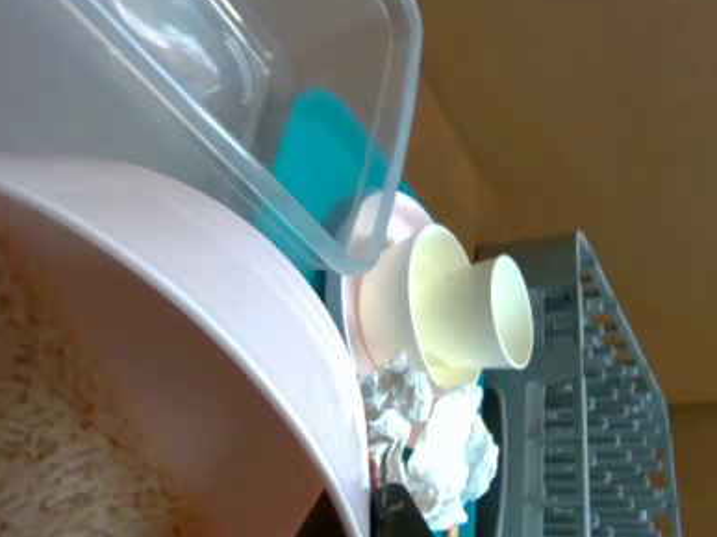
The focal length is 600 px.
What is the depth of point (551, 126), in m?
0.63
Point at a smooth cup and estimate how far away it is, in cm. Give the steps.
Location: (473, 317)
Endpoints: (474, 265), (474, 367)
Size in pixels = 367 − 265 = 102 px
True size ≈ 6.6 cm
Depth = focal length × true size ÷ size in pixels = 600 × 6.6 ÷ 102 = 38.8 cm
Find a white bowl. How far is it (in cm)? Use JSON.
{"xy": [247, 428], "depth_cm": 11.9}
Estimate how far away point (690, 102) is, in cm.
57.8
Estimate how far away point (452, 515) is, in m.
0.37
